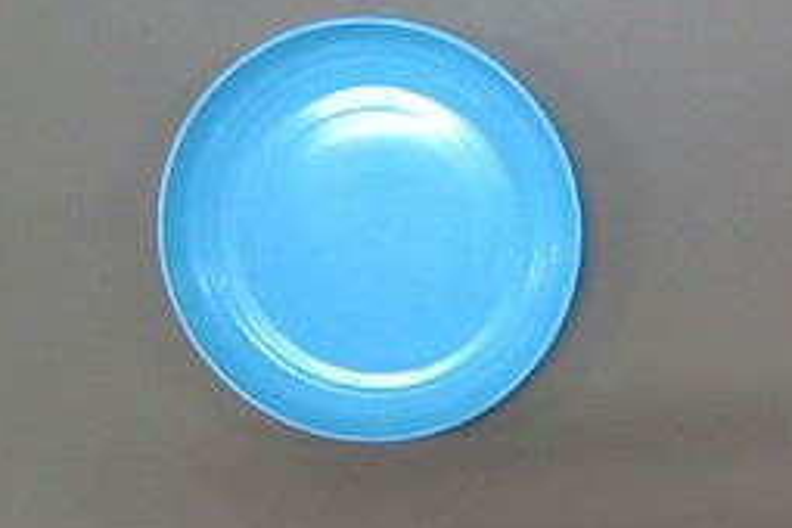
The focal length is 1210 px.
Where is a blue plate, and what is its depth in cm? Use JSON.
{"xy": [371, 212], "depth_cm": 57.7}
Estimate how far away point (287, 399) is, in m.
0.58
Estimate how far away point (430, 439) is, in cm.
59.5
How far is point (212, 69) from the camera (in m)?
0.57
